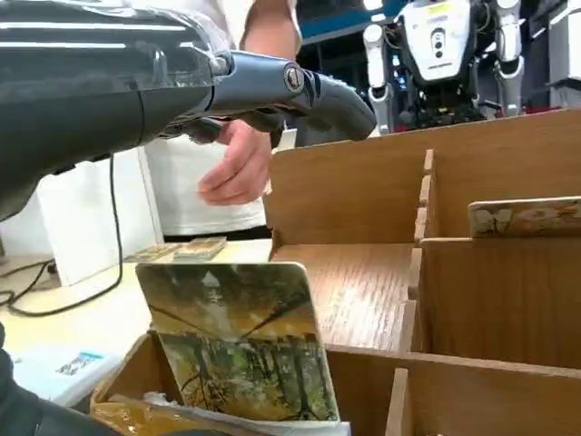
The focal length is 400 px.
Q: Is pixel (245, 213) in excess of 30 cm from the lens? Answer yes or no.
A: yes
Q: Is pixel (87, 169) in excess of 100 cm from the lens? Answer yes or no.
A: no
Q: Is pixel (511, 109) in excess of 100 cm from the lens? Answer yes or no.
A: yes
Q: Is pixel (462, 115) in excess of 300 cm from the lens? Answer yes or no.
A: no
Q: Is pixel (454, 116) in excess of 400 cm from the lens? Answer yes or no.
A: no
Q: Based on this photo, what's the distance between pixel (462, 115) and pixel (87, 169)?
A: My estimate is 69.0 in.
